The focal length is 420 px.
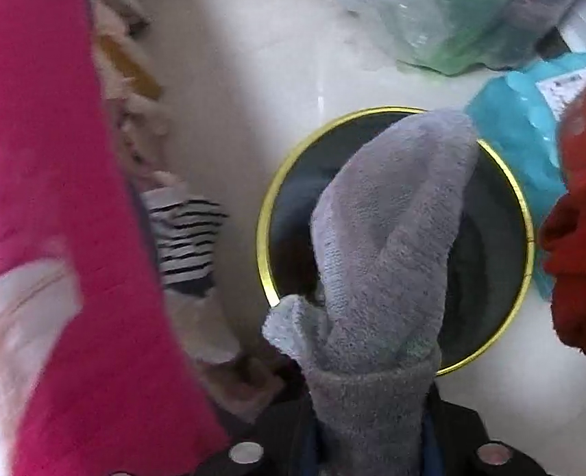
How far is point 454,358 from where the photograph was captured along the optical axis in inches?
13.27

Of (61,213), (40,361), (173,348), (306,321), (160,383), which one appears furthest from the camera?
(173,348)

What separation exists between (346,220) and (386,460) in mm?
55

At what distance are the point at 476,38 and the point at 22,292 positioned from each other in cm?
57.6

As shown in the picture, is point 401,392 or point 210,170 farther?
point 210,170

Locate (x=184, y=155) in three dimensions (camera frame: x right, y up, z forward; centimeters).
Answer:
(-17.0, 12.8, 63.2)

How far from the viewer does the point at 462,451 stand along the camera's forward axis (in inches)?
2.80

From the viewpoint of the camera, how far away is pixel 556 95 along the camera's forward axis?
432 millimetres

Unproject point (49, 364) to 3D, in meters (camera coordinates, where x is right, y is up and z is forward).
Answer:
(-0.111, -0.052, 0.159)

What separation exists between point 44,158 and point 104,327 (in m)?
0.107

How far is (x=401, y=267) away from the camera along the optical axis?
0.265 ft

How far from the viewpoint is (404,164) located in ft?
0.290

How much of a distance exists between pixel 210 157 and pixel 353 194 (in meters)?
0.561

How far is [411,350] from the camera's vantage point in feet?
0.275

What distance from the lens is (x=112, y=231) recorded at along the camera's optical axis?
291 millimetres

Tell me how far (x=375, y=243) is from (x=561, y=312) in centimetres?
4.0

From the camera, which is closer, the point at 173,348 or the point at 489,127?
the point at 173,348

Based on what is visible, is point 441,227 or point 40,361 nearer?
point 441,227

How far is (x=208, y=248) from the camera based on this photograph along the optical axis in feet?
1.739

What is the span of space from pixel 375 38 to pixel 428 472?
0.656 m

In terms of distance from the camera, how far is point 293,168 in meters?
0.363

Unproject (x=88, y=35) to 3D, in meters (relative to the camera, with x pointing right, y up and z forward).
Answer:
(-0.232, 0.221, 0.385)

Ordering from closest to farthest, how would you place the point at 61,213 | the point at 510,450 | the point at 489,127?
1. the point at 510,450
2. the point at 61,213
3. the point at 489,127
